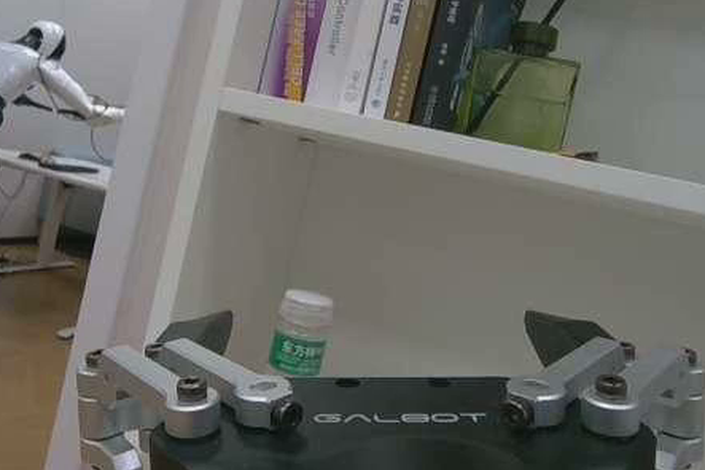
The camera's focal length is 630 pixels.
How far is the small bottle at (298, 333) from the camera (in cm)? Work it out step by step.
Real span: about 3.9 cm
Opposite edges: (276, 329), (326, 340)
Apparent span = sqrt((326 - 276)^2 + (340 - 329)^2) = 51 px
Distance from the camera = focal length * real span / apparent span = 630 * 3.9 / 51 = 48.2 cm
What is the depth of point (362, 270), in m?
0.685
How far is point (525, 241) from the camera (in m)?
0.641
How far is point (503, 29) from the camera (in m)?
0.606
